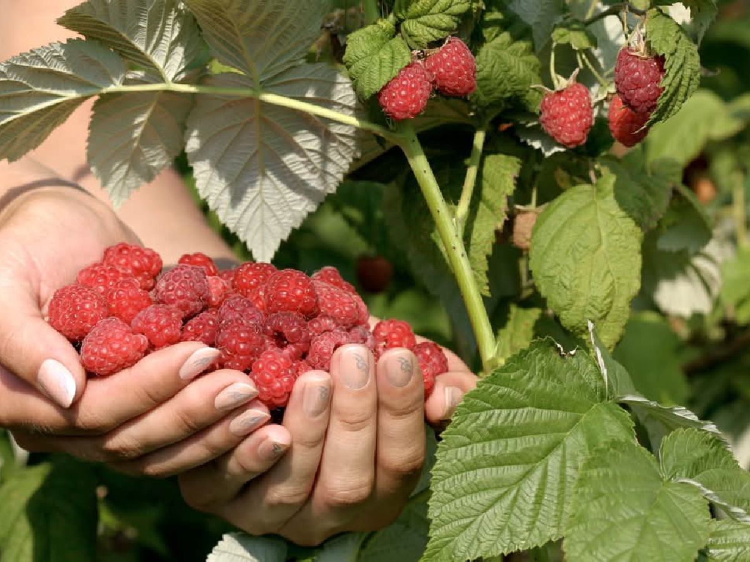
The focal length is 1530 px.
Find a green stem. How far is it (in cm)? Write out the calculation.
Location: (261, 98)
Edges: (105, 89), (396, 136)
Apparent size = sqrt((396 - 105)**2 + (136 - 89)**2) = 295 px
True size ~ 9.5 cm
Depth = focal length * true size / apparent size = 1530 * 9.5 / 295 = 49.3 cm
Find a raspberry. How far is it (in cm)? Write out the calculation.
Location: (112, 347)
Edges: (81, 356), (146, 337)
Apparent size = sqrt((146 - 81)**2 + (356 - 337)**2) = 68 px
True size ~ 2.1 cm
Depth = focal length * true size / apparent size = 1530 * 2.1 / 68 = 47.2 cm
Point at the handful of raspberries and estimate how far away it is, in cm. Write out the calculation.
Location: (222, 318)
Edges: (52, 300), (442, 351)
Apparent size = sqrt((442 - 52)**2 + (351 - 300)**2) = 393 px
True size ~ 12.4 cm
Depth = focal length * true size / apparent size = 1530 * 12.4 / 393 = 48.3 cm
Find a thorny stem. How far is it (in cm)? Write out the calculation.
Location: (450, 244)
Edges: (405, 123), (490, 368)
Apparent size = sqrt((490 - 405)**2 + (368 - 123)**2) = 259 px
True size ~ 8.1 cm
Depth = focal length * true size / apparent size = 1530 * 8.1 / 259 = 47.8 cm
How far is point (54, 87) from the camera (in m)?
0.489
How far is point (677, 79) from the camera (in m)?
0.443
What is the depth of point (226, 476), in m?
0.486
